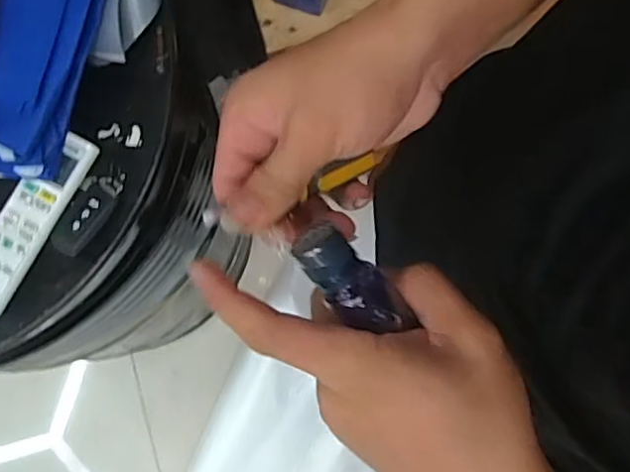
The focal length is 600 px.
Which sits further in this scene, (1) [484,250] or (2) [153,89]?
(2) [153,89]

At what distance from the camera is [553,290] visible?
0.263 metres

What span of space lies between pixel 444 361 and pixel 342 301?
0.048 m

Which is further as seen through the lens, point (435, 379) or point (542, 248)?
point (542, 248)

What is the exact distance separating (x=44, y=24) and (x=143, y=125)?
12.1 cm

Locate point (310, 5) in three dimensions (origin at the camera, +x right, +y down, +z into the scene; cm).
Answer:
(-0.6, -27.6, 71.1)

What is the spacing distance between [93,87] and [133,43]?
5.8 cm

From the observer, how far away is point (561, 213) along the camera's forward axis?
261 millimetres

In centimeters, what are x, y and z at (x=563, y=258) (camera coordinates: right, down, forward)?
(10.3, 0.9, 25.7)

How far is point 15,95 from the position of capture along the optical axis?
0.504 metres

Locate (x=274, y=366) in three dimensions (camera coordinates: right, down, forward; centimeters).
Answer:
(-9.7, 30.6, 143.0)

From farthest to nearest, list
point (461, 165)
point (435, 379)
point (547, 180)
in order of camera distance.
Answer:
1. point (461, 165)
2. point (547, 180)
3. point (435, 379)

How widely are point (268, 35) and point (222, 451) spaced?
0.994 m

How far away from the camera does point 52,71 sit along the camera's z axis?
50.2 centimetres

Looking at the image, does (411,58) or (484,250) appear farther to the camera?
(484,250)

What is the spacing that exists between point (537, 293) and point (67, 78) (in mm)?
421

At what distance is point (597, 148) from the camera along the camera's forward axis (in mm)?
240

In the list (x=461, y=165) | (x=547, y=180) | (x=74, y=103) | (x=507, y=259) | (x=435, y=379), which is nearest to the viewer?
(x=435, y=379)

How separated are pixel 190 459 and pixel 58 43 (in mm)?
1078

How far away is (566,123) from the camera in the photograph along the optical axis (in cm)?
25.8

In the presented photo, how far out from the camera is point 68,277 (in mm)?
531

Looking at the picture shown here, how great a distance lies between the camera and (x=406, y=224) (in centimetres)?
42.6

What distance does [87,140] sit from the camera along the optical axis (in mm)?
539
